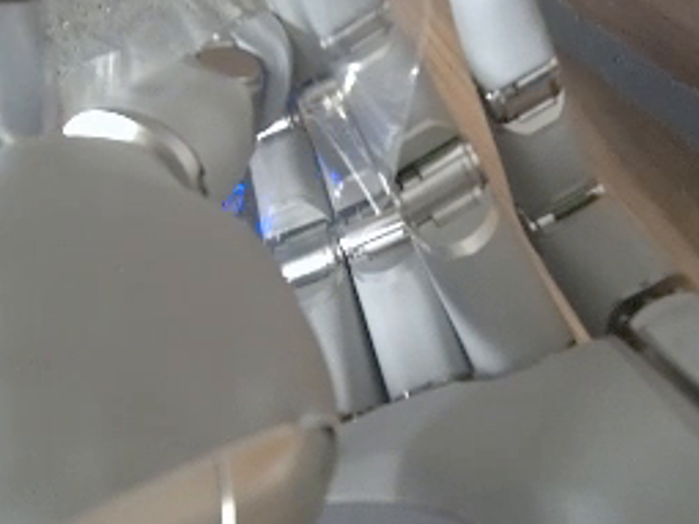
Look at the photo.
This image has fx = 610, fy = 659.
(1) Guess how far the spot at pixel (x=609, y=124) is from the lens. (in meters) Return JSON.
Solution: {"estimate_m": 0.273}
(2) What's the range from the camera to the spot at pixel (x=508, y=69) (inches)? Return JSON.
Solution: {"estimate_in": 5.2}
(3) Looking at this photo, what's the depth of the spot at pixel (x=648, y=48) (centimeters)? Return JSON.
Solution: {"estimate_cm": 24.1}
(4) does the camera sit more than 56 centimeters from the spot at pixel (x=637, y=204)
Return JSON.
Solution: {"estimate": false}
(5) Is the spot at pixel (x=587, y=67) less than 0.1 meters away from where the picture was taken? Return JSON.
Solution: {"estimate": false}
